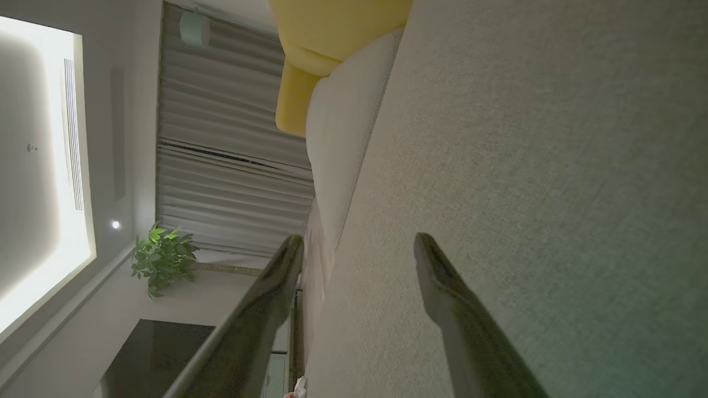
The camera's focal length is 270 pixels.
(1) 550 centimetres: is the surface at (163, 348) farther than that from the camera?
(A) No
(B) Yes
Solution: A
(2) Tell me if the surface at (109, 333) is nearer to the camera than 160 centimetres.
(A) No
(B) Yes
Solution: A
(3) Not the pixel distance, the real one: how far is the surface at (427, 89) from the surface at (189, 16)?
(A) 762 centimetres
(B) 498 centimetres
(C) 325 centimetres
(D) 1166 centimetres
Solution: C
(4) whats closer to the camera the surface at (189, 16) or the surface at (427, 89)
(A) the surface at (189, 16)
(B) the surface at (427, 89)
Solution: B
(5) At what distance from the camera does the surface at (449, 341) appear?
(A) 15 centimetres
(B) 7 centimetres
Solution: B
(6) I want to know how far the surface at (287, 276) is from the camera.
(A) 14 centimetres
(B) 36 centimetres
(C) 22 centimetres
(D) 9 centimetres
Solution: D
